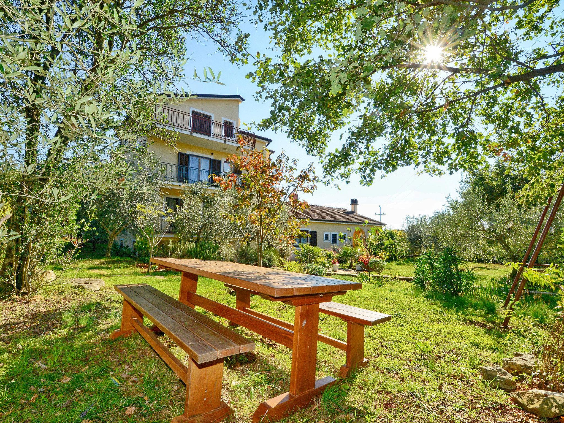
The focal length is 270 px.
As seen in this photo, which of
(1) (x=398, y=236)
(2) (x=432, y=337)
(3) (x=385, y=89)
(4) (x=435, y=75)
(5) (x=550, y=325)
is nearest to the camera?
(5) (x=550, y=325)

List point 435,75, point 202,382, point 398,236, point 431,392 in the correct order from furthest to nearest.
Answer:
1. point 398,236
2. point 435,75
3. point 431,392
4. point 202,382

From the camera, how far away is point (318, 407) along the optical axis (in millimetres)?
2350

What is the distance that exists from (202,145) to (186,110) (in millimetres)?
2414

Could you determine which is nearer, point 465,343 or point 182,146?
point 465,343

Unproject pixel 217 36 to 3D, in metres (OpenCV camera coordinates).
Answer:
(-1.56, -4.24, 6.58)

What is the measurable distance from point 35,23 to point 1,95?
391 cm

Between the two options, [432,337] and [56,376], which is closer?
[56,376]

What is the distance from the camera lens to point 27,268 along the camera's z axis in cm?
521

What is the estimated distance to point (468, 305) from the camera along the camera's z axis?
20.9 feet

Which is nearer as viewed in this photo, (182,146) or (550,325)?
(550,325)

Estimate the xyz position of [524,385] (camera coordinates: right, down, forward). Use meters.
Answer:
(2.46, 1.77, 2.76)

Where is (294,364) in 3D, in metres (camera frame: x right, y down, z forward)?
(0.11, 1.33, 2.36)

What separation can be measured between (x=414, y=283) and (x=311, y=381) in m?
7.44

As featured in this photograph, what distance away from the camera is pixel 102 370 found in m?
2.88

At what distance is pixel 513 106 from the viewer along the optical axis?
19.1ft

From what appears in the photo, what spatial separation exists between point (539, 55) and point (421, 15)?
11.5 ft

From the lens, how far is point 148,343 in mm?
3002

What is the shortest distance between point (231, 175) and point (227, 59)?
2.77 m

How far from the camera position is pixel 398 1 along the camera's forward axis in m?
2.91

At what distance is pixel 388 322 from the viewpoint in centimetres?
512

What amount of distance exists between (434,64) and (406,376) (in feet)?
15.1

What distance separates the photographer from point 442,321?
204 inches
